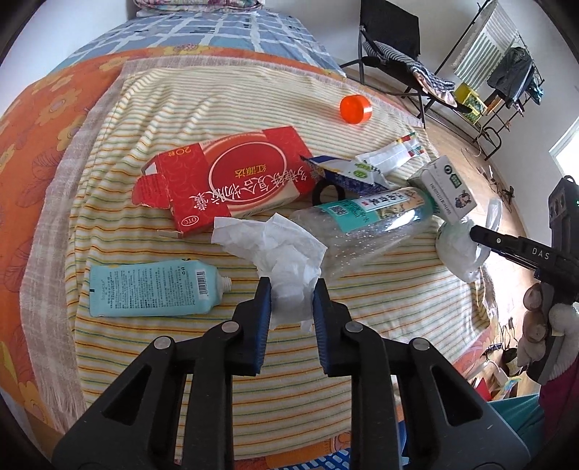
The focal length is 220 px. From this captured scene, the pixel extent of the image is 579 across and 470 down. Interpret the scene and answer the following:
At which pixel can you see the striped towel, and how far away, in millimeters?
(386, 307), 182 millimeters

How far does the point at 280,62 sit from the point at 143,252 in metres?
0.451

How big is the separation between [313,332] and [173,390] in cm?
11.8

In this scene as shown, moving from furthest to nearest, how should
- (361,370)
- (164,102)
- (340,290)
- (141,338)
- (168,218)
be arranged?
1. (164,102)
2. (340,290)
3. (168,218)
4. (141,338)
5. (361,370)

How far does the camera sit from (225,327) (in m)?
0.076

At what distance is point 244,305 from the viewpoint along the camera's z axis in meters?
0.094

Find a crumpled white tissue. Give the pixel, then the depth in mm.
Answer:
[275,246], 118 mm

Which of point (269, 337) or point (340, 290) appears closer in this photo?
point (269, 337)

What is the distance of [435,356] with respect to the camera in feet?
0.180

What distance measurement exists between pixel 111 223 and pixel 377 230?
202 mm

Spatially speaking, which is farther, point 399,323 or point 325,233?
point 399,323

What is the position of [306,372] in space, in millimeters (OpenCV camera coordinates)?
(12, 106, 139)

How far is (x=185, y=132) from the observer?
19.4 cm

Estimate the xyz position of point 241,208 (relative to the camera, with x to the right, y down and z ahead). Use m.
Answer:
(-0.034, -0.014, 0.153)

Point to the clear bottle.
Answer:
(366, 224)

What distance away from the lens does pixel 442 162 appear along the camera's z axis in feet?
0.588

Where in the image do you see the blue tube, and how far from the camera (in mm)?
[152, 289], 121 mm

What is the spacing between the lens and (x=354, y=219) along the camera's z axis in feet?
0.460

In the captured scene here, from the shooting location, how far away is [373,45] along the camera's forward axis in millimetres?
819

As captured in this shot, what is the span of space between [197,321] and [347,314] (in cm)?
10.0

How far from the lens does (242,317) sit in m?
0.086
